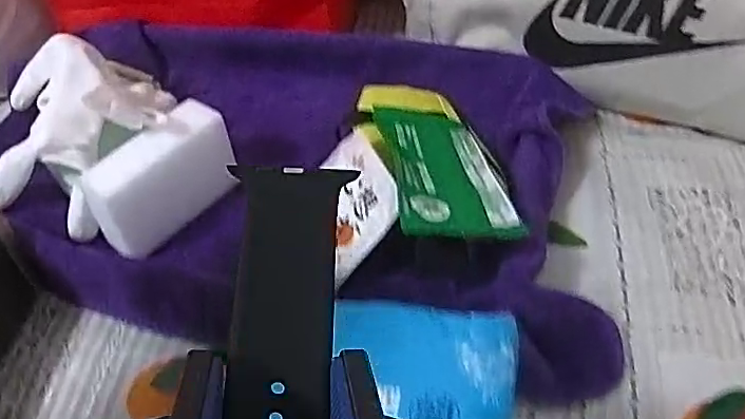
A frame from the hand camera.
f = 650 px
Input: Looking at this photo, what's the depth of the purple towel at (283, 90)? Tell me briefly.
Output: The camera sees the purple towel at (283, 90) at a depth of 43.2cm.
Input: In this image, is the white charger block narrower than 3cm? Answer yes or no.
Output: No.
Input: Give an estimate of the overall length of the white charger block. Tell me briefly.
Output: Physically, the white charger block is about 8.3cm in length.
Input: Tell me how far it is between the purple towel at (283, 90) and the white charger block at (154, 185). Tell me briefly.
Output: Going straight from the purple towel at (283, 90) to the white charger block at (154, 185) covers 14.1cm.
Input: For this image, determine the depth of the white charger block. Tell me briefly.
Output: The range from the camera to the white charger block is 32.7cm.
